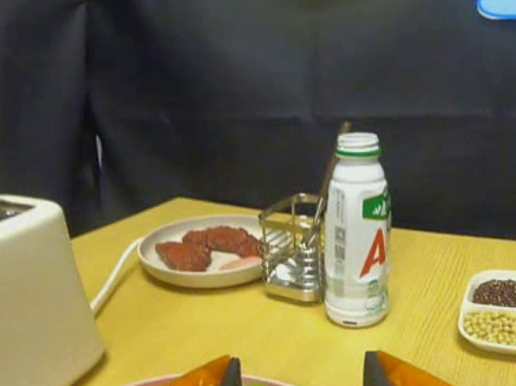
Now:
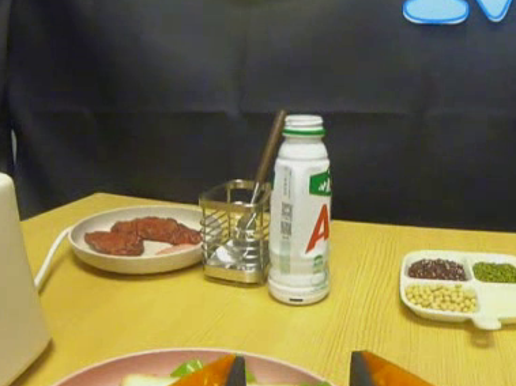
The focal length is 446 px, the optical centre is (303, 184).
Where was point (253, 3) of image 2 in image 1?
[322, 5]
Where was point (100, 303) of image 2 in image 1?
[159, 317]
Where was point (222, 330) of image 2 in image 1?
[271, 352]
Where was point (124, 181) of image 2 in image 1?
[204, 186]
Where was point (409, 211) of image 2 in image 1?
[491, 220]
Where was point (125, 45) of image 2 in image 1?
[199, 53]
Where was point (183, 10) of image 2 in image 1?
[253, 15]
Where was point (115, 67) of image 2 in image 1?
[191, 74]
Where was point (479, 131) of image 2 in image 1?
out of view
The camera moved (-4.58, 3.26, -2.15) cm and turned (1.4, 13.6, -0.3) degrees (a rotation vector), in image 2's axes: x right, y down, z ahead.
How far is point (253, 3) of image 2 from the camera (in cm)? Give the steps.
Match in image 1: (322, 5)
Lens distortion: too large to triangulate
Estimated depth ≈ 73.9 cm
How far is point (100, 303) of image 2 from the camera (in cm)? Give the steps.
Match in image 1: (159, 317)
Lens distortion: too large to triangulate
Estimated depth ≈ 41.6 cm
